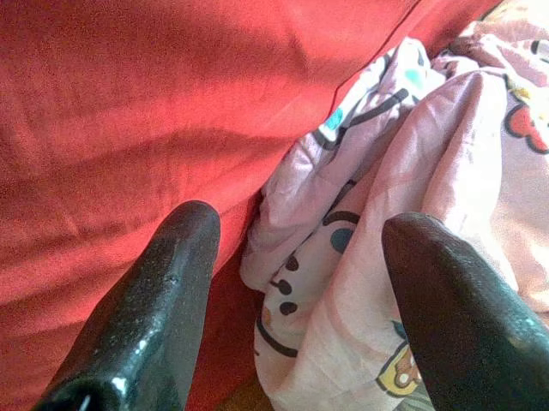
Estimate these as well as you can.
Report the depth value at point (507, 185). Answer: About 10.9 inches from the camera.
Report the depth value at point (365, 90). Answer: About 13.4 inches from the camera.
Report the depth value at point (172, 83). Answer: About 4.3 inches from the camera.
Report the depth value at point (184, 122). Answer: About 4.9 inches from the camera.
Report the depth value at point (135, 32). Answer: About 3.5 inches from the camera.
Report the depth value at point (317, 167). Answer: About 12.9 inches from the camera.
